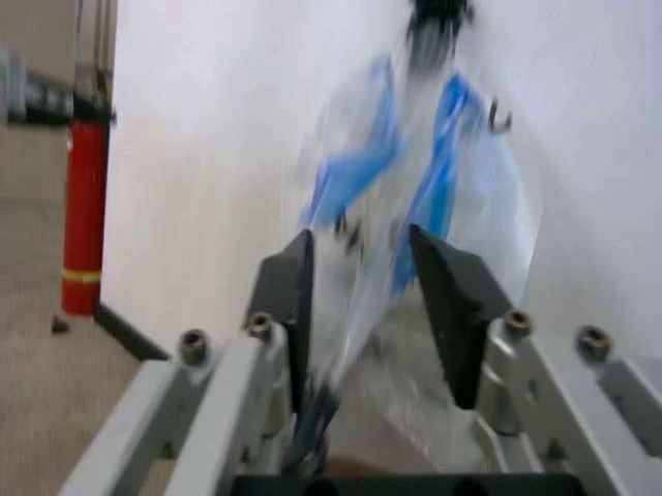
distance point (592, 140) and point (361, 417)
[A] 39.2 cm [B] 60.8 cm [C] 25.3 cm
[A]
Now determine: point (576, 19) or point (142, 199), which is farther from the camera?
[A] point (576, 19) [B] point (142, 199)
[B]
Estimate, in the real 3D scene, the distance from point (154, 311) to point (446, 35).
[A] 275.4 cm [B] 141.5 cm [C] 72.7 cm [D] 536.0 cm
[C]
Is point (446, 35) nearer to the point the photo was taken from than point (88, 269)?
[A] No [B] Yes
[B]
